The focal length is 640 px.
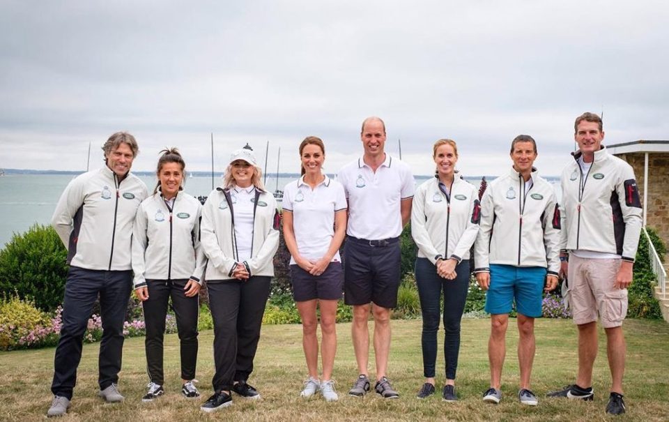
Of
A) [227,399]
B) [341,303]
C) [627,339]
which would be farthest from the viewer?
[341,303]

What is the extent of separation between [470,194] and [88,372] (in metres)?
4.86

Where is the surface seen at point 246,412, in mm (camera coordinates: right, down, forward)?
(-734, 1677, 5348)

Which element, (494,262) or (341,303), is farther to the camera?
(341,303)

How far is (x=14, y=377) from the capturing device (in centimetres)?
701

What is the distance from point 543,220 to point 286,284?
1110 centimetres

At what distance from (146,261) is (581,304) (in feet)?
12.7

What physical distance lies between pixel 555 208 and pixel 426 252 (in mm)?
1191

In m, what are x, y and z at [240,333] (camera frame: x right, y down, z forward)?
(-0.85, 1.09, 5.76)

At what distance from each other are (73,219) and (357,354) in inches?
112

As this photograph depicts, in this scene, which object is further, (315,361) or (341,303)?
(341,303)

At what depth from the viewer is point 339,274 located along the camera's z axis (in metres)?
5.67

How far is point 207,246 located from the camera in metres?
5.48

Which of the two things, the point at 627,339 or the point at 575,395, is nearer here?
the point at 575,395

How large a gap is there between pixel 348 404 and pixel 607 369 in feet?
16.3

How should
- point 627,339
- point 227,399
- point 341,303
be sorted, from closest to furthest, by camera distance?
point 227,399 < point 627,339 < point 341,303

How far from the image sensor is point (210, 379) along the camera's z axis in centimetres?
675

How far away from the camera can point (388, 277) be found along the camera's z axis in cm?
571

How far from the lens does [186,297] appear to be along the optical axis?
5.70 metres

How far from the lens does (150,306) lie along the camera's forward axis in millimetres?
5637

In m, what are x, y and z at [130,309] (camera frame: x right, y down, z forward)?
(-4.45, 2.15, 14.02)

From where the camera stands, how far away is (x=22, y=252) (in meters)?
13.8

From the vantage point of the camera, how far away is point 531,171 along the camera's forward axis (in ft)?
18.6
